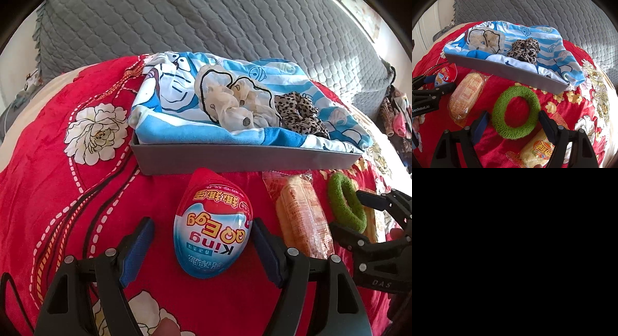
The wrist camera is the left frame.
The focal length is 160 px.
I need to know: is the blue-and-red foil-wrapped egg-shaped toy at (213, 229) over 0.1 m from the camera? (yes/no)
No

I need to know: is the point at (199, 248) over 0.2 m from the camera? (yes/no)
No

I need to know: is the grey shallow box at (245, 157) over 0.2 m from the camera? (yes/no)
No

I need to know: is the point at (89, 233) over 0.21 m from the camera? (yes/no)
No

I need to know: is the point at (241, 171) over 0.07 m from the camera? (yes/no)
Yes

